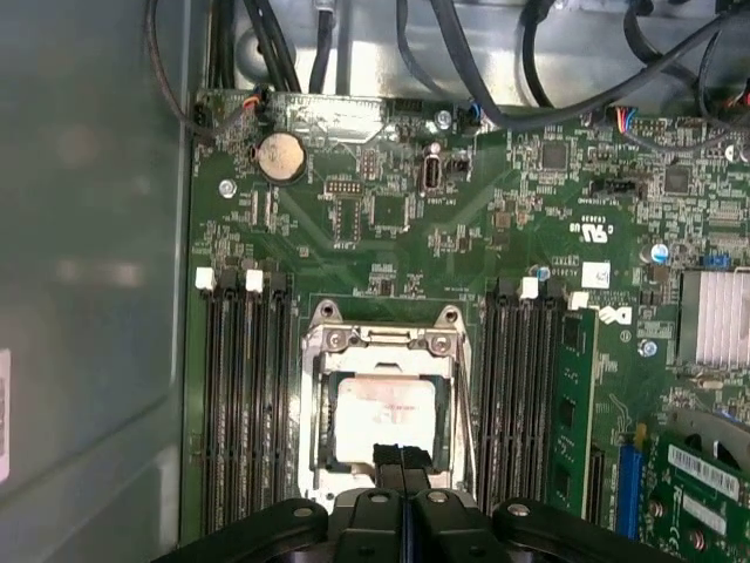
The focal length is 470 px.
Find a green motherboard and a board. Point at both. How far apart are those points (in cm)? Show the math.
Green motherboard: pixel (545, 246), depth ≈ 21.4 cm
Board: pixel (566, 204), depth ≈ 21.4 cm
Offset in the image plane ≈ 2.2 cm
Depth offset = 21.4 - 21.4 = 0.0 cm
Total distance = √(offset in the image plane² + depth offset²) = √(2.2² + 0.0²) = 2.2 cm
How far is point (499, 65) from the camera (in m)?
0.22
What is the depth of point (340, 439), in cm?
20.5
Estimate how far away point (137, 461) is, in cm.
17.4
